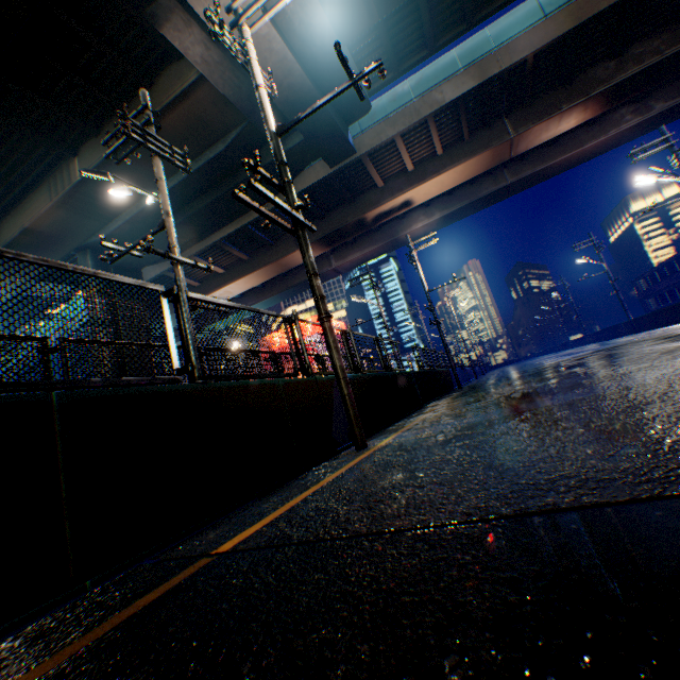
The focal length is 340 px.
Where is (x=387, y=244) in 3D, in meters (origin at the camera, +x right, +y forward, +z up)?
(3.91, 28.11, 7.86)

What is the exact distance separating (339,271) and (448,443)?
27.9 m

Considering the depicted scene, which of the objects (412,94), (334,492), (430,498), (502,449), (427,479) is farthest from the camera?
(412,94)

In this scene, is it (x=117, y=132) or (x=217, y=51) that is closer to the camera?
(x=117, y=132)

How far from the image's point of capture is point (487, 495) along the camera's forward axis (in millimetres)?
1873

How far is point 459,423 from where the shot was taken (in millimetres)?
5098

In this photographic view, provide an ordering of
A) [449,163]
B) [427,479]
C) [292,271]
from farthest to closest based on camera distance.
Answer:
[292,271] > [449,163] > [427,479]

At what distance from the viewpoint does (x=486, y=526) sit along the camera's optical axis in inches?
59.4

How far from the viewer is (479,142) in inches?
786

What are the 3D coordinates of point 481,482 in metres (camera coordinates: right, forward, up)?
(0.88, 2.11, -0.89)

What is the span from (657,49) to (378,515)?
26206 millimetres

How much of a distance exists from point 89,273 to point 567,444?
4.33 meters

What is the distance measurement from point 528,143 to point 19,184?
89.8ft

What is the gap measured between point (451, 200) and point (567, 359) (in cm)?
1490

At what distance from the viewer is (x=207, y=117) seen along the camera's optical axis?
46.7 ft

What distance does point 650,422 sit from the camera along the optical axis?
7.74 ft

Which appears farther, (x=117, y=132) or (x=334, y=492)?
(x=117, y=132)

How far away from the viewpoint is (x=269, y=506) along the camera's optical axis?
10.4 feet

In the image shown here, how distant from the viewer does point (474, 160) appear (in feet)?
66.5

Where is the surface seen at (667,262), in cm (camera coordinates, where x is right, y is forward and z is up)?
(4025, 4175, 946)

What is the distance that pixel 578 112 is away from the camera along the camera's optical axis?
1862 cm

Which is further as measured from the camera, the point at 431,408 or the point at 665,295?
the point at 665,295

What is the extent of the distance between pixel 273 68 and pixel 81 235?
47.6ft
